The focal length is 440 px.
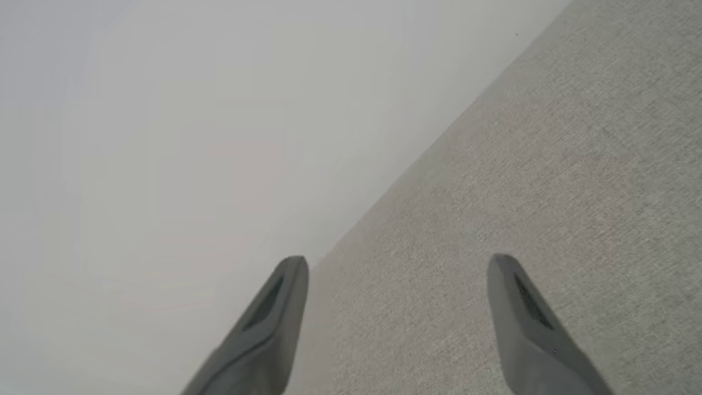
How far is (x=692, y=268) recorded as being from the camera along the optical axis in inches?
6.34

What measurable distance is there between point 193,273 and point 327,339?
1.433ft

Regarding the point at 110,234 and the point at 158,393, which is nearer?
the point at 110,234

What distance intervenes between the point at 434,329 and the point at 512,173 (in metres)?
0.111

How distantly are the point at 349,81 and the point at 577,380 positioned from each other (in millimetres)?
542

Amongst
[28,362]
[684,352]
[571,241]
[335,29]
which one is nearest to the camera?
[684,352]

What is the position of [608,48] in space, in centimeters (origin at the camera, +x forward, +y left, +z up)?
(27.5, -16.8, 9.7)

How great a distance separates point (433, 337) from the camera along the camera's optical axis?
0.858 ft

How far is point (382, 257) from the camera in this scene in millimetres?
370

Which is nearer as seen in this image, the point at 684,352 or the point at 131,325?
the point at 684,352

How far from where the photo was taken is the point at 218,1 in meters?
0.533

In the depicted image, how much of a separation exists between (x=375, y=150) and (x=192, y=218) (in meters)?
0.295

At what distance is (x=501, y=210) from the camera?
0.270 m

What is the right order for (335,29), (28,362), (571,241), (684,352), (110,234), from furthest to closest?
(28,362), (110,234), (335,29), (571,241), (684,352)

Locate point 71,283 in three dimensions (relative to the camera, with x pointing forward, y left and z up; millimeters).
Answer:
(750, 450, -139)

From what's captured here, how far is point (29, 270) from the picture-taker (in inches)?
29.13

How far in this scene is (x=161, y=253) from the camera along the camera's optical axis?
720mm

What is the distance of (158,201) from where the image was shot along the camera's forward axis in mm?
673

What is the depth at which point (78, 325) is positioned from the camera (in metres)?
0.797

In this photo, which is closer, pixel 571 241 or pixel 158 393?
pixel 571 241

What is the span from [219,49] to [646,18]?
1.524ft

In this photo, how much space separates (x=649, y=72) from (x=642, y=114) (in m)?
0.031

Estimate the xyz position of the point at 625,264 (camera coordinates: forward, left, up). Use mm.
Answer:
(184, -120, -30)
